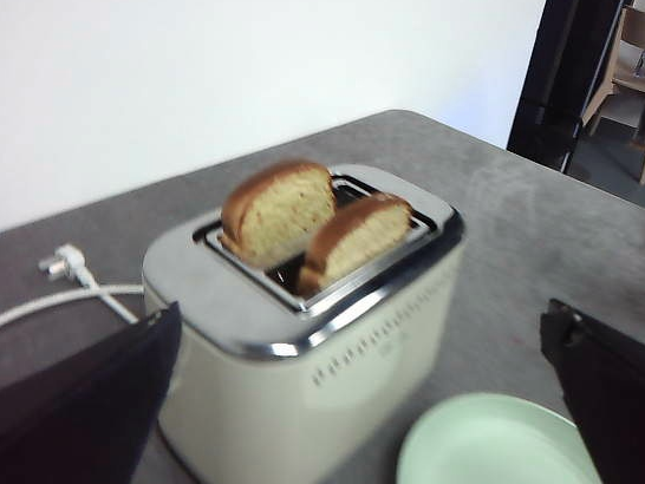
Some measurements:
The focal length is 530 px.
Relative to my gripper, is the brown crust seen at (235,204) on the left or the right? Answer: left
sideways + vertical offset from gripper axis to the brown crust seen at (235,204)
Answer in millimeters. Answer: 93 millimeters to the left, 60 millimeters down
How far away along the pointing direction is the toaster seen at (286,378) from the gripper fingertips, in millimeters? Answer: around 159 millimeters
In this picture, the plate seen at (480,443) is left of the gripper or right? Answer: right
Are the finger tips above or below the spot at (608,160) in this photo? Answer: below
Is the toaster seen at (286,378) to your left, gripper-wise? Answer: yes
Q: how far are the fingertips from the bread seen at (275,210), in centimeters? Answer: around 28.7 centimeters
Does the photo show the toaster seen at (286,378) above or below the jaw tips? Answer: below
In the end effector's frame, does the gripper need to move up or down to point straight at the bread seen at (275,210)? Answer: down
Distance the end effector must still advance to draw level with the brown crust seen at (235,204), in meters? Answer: around 0.251 meters
